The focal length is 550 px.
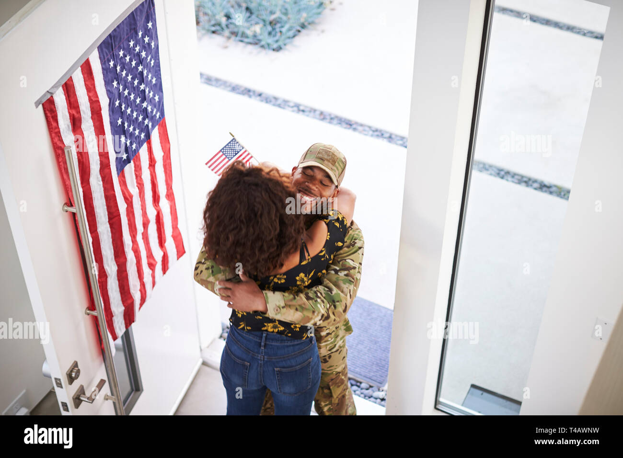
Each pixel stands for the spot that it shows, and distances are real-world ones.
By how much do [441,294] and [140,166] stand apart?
1.54m

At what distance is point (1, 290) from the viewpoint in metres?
3.01

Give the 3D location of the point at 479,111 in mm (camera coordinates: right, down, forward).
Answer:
(713, -498, 2344)

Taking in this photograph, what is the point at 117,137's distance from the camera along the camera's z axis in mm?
2328

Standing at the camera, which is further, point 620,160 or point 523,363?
point 523,363

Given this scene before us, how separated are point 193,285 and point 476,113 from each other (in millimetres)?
2045

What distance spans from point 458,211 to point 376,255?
253 centimetres

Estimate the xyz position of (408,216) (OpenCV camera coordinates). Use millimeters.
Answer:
(434, -57, 2486)

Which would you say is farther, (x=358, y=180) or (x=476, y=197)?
(x=358, y=180)

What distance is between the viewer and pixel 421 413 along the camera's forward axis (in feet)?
10.0

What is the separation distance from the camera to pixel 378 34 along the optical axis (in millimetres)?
8508

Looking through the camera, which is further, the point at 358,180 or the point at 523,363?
the point at 358,180

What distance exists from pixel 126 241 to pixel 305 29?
7231mm

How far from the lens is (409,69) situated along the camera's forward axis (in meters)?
8.40

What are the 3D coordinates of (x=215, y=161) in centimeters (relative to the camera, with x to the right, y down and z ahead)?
(-49, -35, 286)

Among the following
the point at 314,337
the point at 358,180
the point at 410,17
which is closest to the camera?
the point at 314,337

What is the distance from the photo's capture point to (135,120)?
8.14 ft

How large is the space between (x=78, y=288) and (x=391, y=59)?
7157 millimetres

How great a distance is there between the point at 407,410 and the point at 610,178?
65.9 inches

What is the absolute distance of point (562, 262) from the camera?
225 cm

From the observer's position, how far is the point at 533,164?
7.95 feet

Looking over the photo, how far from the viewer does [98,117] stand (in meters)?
2.18

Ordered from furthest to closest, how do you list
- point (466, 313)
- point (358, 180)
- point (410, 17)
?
point (410, 17)
point (358, 180)
point (466, 313)
